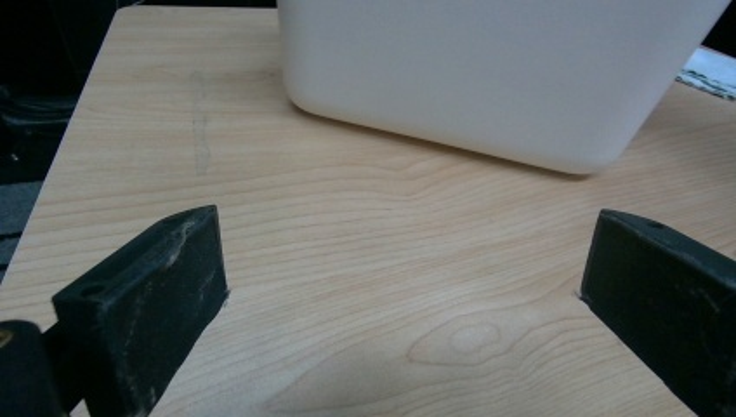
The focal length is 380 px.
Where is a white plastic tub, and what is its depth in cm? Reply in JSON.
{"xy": [528, 82], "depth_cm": 22.3}
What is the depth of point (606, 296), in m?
0.085
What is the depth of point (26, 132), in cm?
105.8
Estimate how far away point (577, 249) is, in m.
0.212
